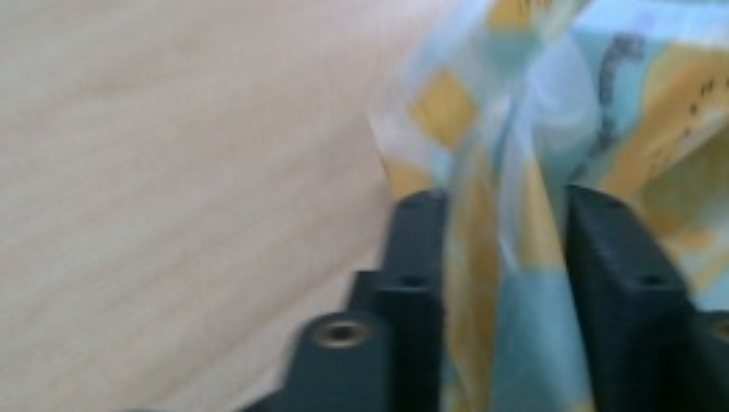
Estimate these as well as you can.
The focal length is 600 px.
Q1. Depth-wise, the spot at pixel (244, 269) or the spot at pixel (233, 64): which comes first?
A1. the spot at pixel (244, 269)

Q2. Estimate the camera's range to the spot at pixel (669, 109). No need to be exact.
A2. approx. 12cm

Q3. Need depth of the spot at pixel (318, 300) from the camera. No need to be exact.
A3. approx. 15cm

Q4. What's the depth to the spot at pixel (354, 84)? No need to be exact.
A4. approx. 19cm

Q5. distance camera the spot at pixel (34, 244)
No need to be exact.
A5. approx. 17cm

